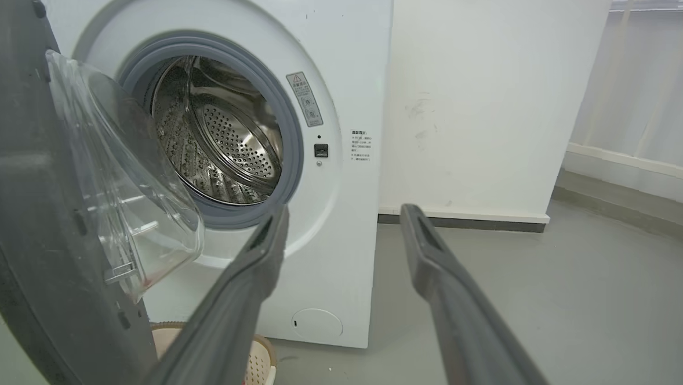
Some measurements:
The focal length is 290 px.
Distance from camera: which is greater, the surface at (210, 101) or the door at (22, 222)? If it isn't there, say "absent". the surface at (210, 101)
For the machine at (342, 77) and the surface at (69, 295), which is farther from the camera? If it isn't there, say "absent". the machine at (342, 77)
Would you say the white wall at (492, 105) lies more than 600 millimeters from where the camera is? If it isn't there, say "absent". yes
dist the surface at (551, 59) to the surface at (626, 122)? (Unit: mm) 686 millimeters
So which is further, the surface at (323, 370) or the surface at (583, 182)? the surface at (583, 182)
